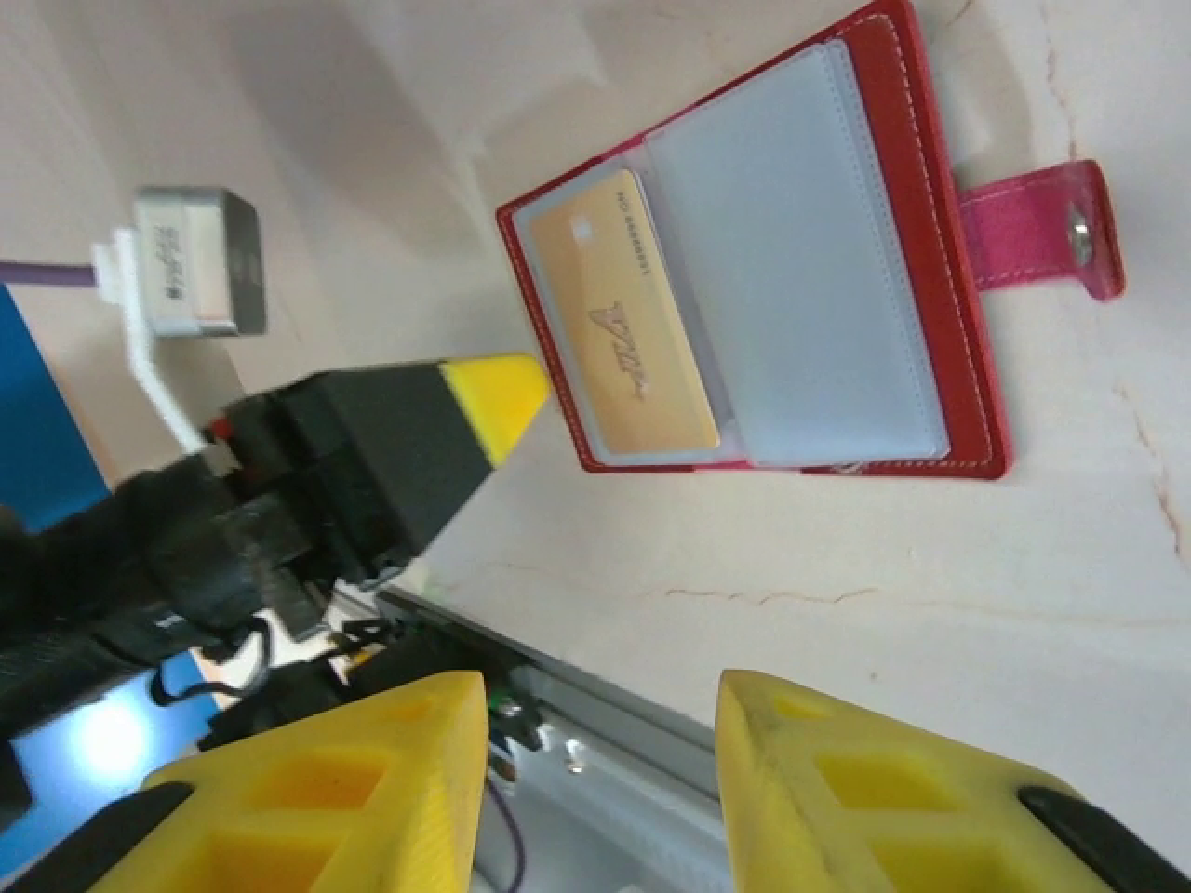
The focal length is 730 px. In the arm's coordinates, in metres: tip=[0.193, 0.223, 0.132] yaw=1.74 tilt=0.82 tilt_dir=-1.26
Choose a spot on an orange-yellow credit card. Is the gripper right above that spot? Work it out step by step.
Orange-yellow credit card: pixel (592, 240)
Going straight down, the gripper lands at: (979, 413)
Error right in the image ≈ -0.121 m
Error up in the image ≈ 0.012 m
Image right, in the arm's axes = (cos(yaw), sin(yaw)) = (cos(1.74), sin(1.74)) = (-0.168, 0.986)
Image up, in the arm's axes = (-sin(yaw), cos(yaw)) = (-0.986, -0.168)
Move = error right * image right + error up * image up = -0.121 * (-0.168, 0.986) + 0.012 * (-0.986, -0.168) = (0.008, -0.121) m
Goal = tip + move = (0.193, 0.223) + (0.008, -0.121) = (0.201, 0.102) m
Distance to move = sqrt(0.008^2 + (-0.121)^2) = 0.121 m
Lined up (within 0.02 m)? 0.121 >= 0.02, so no
